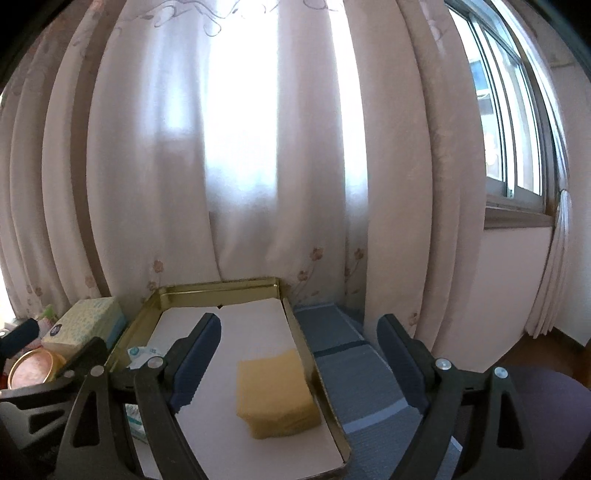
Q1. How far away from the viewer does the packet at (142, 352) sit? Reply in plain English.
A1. It's 17.5 cm away.

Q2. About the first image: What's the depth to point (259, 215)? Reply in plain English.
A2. Approximately 29.7 cm.

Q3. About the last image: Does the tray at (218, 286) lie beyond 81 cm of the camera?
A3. no

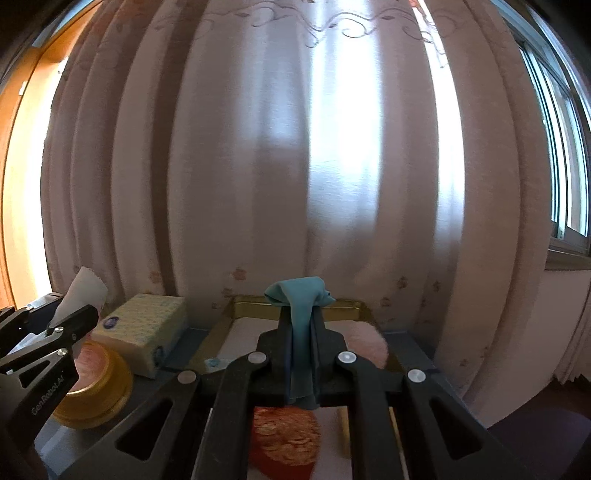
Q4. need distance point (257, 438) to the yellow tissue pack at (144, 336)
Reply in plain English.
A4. About 16.6 cm, straight-line.

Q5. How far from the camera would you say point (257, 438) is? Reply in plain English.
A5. 10.9 cm from the camera.

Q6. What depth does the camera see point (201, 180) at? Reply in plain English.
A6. 26.6 cm, roughly.

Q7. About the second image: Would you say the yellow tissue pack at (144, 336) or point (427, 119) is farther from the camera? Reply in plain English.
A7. Point (427, 119) is further away.

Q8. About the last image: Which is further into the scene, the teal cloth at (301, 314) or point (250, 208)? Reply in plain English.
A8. Point (250, 208) sits farther back.

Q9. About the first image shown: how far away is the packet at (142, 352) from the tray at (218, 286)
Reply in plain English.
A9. 16.4 cm

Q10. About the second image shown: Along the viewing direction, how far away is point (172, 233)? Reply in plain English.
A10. It's about 28.5 cm away.

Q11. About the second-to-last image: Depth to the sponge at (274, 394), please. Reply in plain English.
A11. The depth is 14.2 cm.

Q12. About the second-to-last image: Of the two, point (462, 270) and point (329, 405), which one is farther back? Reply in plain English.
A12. The more distant is point (462, 270).

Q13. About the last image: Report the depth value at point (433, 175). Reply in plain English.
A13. I'd say 25.5 cm.

